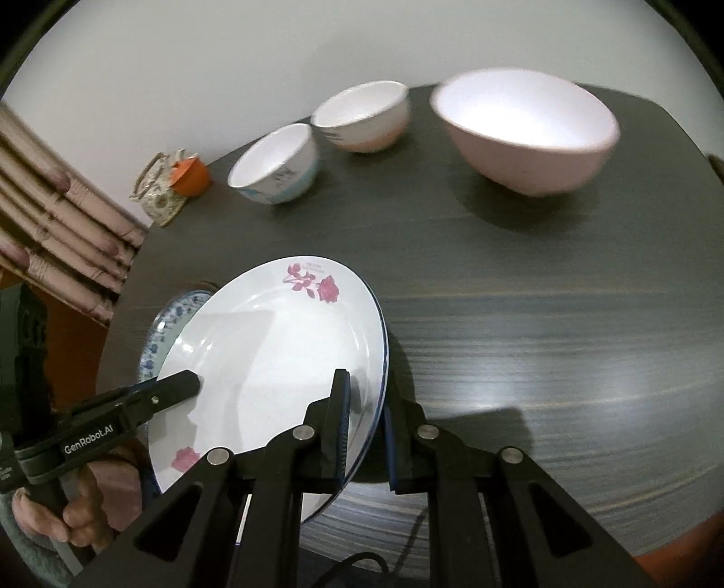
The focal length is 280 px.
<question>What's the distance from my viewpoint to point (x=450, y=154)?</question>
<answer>About 24.5 centimeters.</answer>
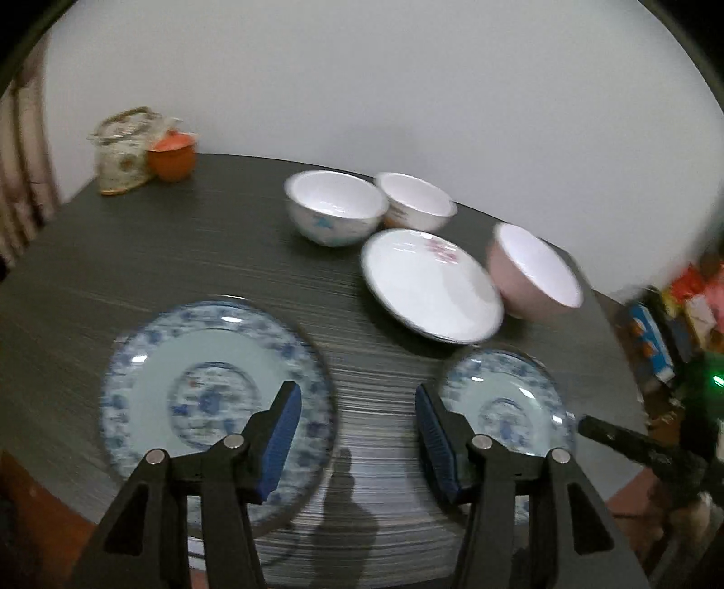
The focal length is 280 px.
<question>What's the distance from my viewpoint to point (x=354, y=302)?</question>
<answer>About 29.0 centimeters.</answer>
